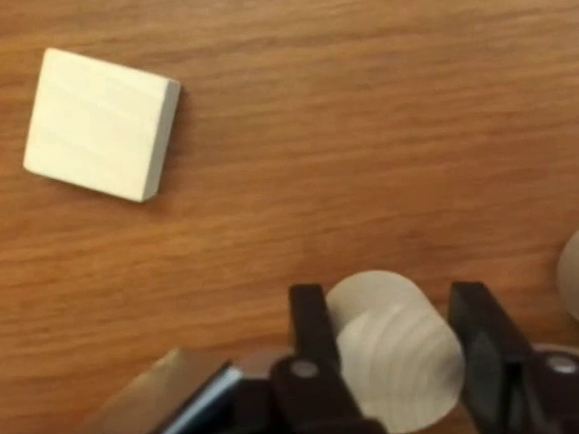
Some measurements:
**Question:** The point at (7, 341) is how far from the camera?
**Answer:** Close to 0.20m.

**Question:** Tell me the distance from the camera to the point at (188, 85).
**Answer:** The depth is 0.19m.

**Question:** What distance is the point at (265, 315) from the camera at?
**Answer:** Around 0.19m.

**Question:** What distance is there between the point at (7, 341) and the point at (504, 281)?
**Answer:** Around 0.13m, point to point.

